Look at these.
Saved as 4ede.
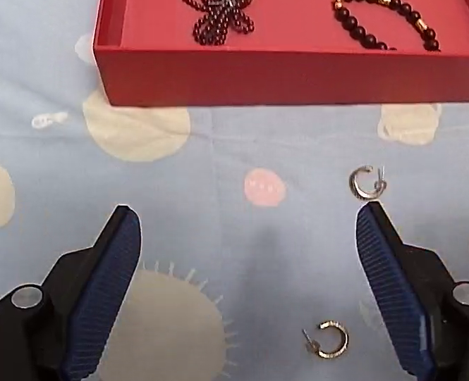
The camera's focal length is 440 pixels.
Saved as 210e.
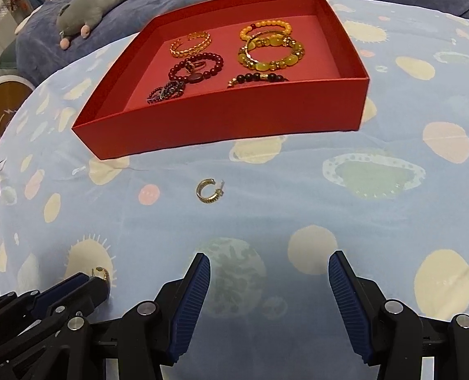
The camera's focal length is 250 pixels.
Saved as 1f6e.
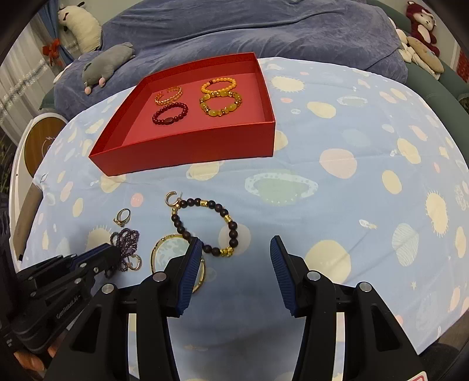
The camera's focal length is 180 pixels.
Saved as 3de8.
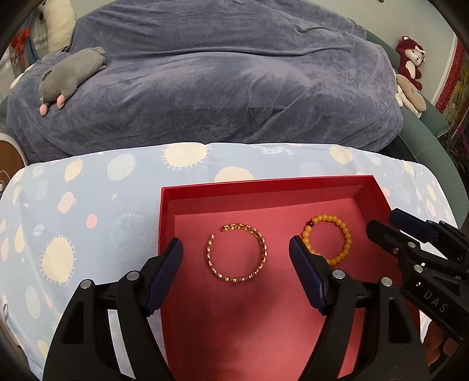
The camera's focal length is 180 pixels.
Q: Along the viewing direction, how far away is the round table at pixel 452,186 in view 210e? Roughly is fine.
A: Its depth is about 13cm.
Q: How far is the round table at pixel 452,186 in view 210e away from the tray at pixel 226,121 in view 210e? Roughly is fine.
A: That's roughly 17cm.
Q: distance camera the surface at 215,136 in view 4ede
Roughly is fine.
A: It's roughly 21cm from the lens.
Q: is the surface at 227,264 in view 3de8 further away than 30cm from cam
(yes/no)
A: no
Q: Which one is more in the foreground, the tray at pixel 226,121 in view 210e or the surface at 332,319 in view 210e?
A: It's the surface at 332,319 in view 210e.
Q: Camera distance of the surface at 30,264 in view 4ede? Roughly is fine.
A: Approximately 18cm.
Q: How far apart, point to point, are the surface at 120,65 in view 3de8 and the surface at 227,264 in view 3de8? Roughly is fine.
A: Best guess: 104cm.
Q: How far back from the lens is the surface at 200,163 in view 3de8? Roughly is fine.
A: Roughly 23cm.
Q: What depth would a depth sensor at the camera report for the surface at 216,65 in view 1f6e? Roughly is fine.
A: The surface at 216,65 in view 1f6e sits about 29cm away.
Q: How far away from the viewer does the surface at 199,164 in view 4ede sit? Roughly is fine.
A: 21cm.
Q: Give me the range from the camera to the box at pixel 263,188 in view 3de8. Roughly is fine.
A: That's 17cm.
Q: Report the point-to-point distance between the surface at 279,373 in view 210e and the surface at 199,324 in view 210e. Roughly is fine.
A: The distance is about 5cm.
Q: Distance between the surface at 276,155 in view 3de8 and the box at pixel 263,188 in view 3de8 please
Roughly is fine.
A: They're about 10cm apart.
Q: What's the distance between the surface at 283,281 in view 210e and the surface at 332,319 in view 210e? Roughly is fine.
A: Around 4cm.
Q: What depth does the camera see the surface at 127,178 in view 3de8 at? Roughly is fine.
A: That's 20cm.
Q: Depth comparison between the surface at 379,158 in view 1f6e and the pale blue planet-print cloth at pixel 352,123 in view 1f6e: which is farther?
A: The pale blue planet-print cloth at pixel 352,123 in view 1f6e is the farther one.
